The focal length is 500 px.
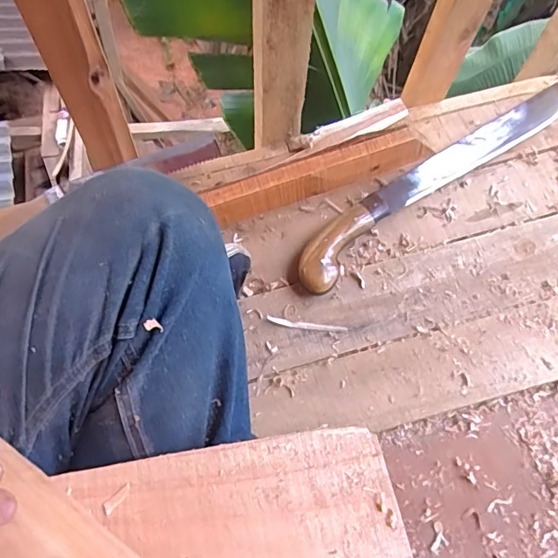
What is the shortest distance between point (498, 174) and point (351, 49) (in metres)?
0.638

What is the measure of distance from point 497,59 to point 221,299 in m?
1.382

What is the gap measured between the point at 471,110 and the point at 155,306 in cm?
53.4

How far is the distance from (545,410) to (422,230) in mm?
231

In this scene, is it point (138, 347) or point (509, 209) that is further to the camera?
point (509, 209)

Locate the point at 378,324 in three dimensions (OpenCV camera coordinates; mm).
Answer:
(110, 50, 562)

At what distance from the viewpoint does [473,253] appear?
591 millimetres

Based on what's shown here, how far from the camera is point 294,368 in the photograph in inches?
21.30

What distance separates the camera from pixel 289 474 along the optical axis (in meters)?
0.329

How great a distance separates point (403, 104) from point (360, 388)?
364mm

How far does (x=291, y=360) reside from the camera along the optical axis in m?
0.546

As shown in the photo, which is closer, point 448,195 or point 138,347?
point 138,347

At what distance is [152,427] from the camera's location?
13.03 inches

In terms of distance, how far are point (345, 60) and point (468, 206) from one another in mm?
665

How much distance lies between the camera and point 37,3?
40.1 centimetres

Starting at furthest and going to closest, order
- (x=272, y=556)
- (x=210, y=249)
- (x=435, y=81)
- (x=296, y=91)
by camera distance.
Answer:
(x=435, y=81) → (x=296, y=91) → (x=210, y=249) → (x=272, y=556)

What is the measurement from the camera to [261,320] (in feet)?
1.821

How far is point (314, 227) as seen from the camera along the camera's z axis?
23.72 inches

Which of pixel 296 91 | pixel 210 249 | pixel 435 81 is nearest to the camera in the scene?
pixel 210 249

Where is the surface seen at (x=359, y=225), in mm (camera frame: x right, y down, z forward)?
(92, -61, 580)

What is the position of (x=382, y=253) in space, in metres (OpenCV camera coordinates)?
(0.120, -0.030, 0.591)

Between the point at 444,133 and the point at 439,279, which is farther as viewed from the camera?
the point at 444,133

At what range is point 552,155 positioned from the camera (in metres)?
0.640
